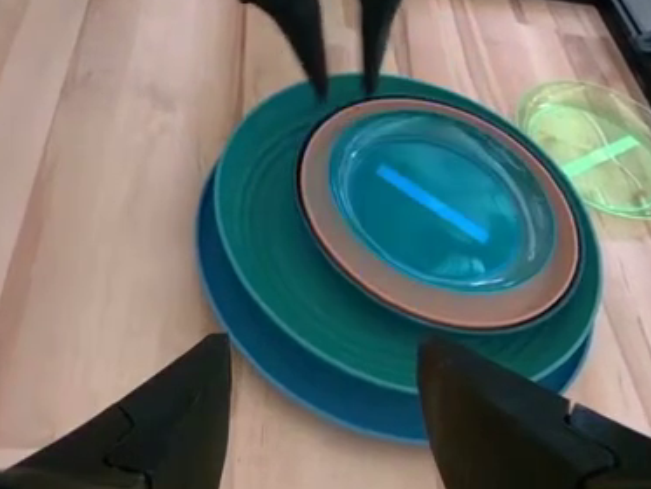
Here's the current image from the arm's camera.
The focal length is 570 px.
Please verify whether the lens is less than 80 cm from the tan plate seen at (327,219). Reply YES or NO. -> YES.
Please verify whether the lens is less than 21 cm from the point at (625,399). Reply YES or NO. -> NO.
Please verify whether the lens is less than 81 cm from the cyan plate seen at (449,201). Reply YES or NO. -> YES.
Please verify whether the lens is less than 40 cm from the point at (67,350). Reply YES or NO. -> YES.
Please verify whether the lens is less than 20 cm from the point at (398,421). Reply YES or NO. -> NO.
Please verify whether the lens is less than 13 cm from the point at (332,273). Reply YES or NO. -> NO.
